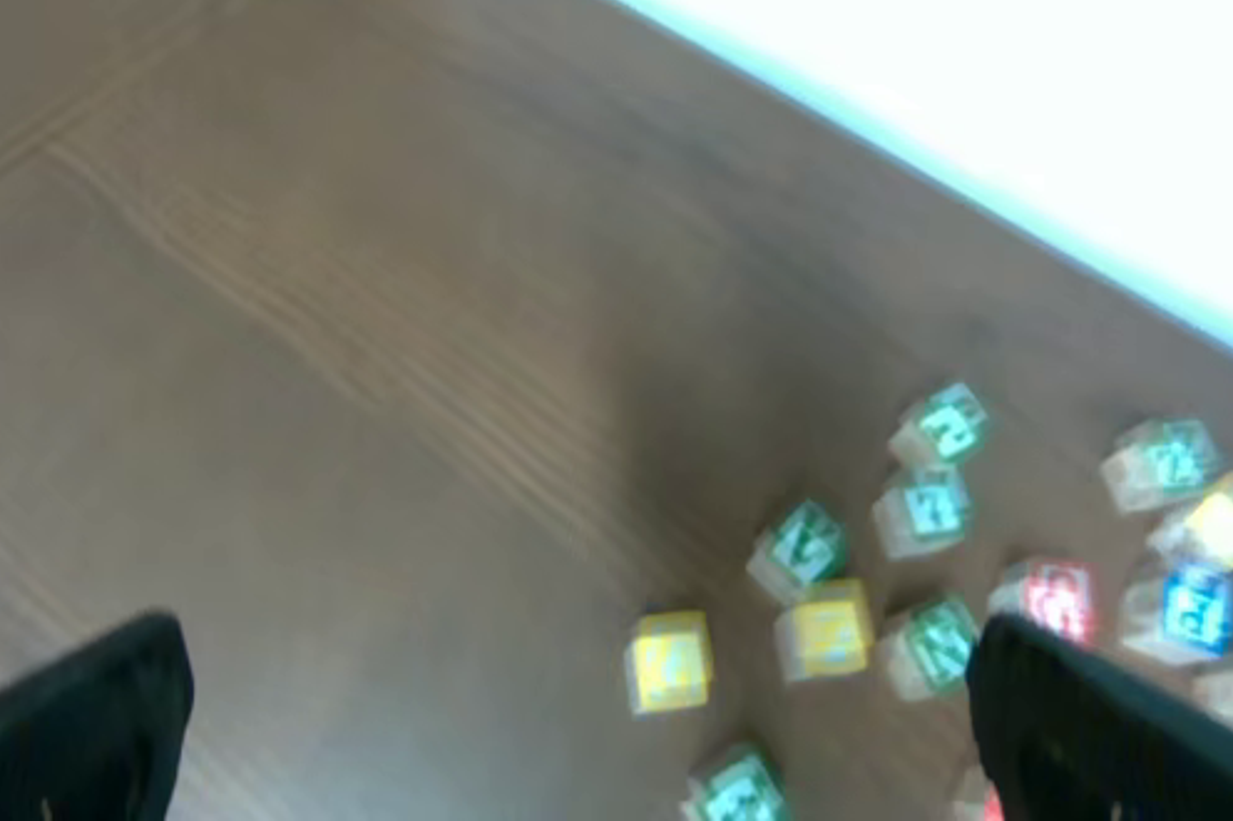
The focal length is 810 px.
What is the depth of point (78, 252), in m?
0.46
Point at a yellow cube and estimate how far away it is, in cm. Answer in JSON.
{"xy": [824, 630], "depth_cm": 37.0}
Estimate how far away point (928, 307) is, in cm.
49.2
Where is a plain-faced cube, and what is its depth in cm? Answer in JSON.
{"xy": [669, 650], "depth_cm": 35.9}
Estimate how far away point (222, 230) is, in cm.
47.8
